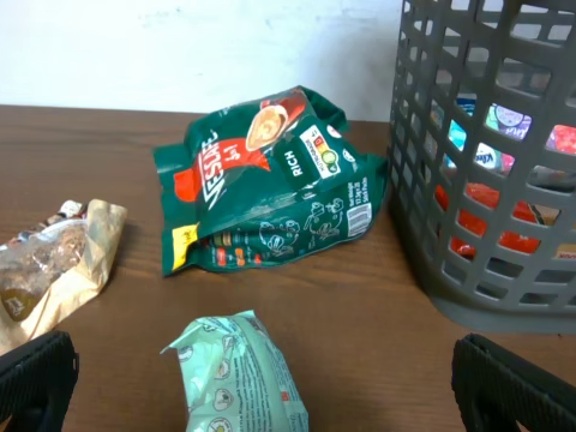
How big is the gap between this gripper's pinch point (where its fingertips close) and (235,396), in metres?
0.12

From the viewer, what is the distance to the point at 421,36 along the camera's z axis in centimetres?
29.3

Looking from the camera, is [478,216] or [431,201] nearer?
[478,216]

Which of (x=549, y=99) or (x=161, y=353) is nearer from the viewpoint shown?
(x=549, y=99)

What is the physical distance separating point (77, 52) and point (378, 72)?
44.3 cm

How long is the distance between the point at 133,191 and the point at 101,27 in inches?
11.05

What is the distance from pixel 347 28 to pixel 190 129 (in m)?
0.27

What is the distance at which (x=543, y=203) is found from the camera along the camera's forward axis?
0.21 metres

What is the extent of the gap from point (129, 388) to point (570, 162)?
0.913ft

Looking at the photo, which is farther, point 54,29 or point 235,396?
point 54,29

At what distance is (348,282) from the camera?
0.34 meters

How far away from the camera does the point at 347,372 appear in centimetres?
26.8

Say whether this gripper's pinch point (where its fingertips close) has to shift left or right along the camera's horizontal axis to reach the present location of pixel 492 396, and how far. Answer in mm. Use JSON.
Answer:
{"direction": "right", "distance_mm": 49}

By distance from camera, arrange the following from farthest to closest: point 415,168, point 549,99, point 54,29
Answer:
point 54,29 → point 415,168 → point 549,99

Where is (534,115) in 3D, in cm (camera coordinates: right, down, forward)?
(11.4, -4.6, 18.6)

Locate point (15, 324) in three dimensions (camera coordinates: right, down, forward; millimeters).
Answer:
(-186, 74, 251)

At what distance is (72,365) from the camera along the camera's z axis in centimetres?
9.3

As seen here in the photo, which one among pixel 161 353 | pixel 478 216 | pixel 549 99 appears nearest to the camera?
pixel 549 99

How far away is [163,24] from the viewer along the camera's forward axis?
53.3cm

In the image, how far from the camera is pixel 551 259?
23.7 centimetres

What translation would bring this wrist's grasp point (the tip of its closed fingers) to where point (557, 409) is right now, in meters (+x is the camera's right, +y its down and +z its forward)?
(0.050, -0.003, -0.031)

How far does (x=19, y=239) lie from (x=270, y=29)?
16.06 inches

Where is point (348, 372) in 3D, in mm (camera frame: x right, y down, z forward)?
(41, 107, 268)

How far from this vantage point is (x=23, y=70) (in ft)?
1.86

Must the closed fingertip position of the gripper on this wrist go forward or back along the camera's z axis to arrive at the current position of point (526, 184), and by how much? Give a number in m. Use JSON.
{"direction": "forward", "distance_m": 0.112}

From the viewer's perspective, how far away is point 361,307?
0.32 m

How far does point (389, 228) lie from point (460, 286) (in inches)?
5.09
